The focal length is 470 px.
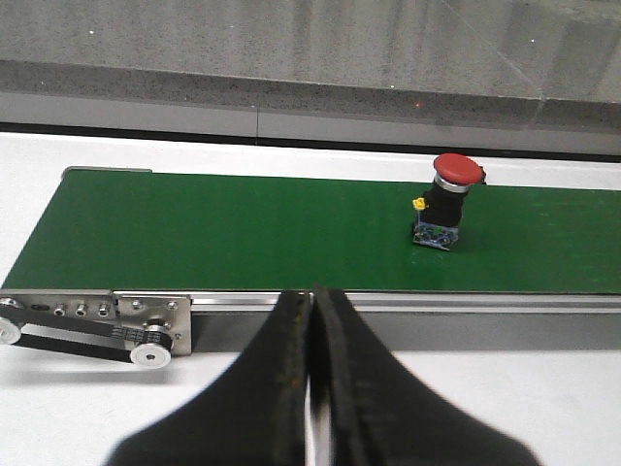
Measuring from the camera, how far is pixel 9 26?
63.8cm

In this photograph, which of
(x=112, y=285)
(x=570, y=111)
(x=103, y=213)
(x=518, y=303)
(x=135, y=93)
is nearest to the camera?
(x=112, y=285)

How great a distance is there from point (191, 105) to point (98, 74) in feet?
0.366

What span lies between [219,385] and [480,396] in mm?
359

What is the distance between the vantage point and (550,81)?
0.675 metres

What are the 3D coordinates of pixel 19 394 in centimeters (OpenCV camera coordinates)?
(-20.7, 13.0, 34.0)

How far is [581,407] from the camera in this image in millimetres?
377

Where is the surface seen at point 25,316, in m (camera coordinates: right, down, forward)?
(-0.187, 0.068, 0.314)

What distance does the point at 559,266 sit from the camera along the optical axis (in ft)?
1.316

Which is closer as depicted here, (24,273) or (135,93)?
(24,273)

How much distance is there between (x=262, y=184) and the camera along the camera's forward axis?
17.91 inches

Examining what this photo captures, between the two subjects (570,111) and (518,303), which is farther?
(570,111)

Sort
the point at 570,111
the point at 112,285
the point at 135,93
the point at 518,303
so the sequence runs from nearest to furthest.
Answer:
the point at 112,285
the point at 518,303
the point at 135,93
the point at 570,111

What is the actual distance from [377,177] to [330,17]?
36.4 centimetres

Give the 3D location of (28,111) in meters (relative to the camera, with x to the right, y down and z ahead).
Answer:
(-0.356, -0.126, 0.605)

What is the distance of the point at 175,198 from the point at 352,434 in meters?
0.384

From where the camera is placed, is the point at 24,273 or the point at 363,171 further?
the point at 363,171

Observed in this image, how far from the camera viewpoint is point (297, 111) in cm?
61.8

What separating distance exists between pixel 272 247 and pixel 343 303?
281mm

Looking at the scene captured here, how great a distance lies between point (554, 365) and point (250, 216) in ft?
0.948

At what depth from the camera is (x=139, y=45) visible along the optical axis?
0.633 meters

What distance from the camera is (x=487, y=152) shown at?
682mm

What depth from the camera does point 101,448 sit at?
1.040 feet
